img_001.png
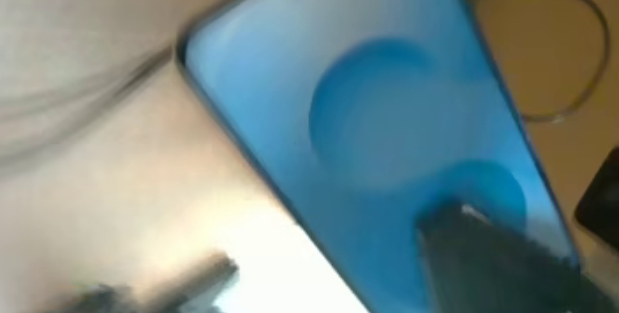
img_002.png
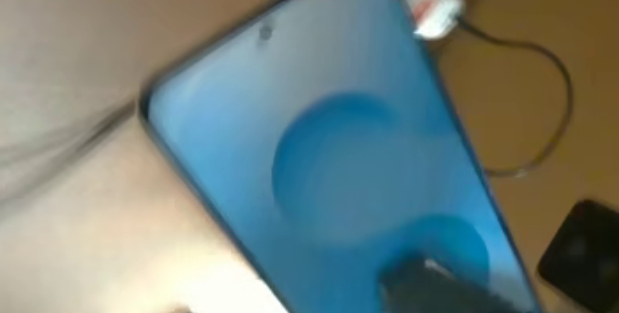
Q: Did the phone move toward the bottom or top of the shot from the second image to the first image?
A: top
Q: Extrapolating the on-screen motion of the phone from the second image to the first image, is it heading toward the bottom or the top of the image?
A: the top
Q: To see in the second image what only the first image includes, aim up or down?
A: down
